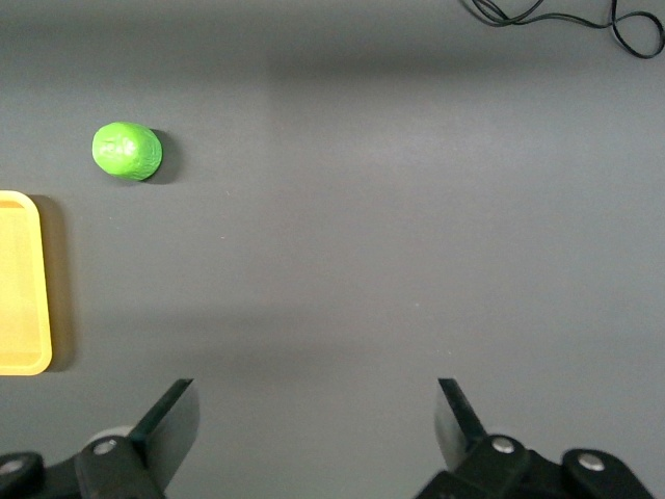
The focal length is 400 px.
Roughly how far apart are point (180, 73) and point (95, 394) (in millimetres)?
492

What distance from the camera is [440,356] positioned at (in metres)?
0.58

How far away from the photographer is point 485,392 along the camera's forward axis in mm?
589

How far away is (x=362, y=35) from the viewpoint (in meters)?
0.53

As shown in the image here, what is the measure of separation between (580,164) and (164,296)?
2.005ft

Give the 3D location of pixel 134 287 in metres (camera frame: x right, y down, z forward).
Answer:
(-0.293, 0.053, 0.585)

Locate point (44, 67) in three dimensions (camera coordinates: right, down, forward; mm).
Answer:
(-400, -253, 547)

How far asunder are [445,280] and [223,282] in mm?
316

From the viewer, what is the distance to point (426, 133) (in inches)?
21.34

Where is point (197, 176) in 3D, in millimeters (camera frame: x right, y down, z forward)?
(-192, -105, 560)

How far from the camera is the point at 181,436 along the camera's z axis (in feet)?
0.45

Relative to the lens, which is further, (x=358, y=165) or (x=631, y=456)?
(x=631, y=456)

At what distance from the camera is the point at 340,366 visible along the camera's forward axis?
0.59 meters

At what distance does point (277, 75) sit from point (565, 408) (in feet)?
2.06

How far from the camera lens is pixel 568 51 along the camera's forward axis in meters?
0.52

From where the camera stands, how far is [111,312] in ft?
1.94

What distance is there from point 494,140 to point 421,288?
0.735ft

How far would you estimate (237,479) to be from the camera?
0.62m

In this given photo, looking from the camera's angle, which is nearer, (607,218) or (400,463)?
(607,218)

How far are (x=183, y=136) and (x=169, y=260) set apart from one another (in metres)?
0.18
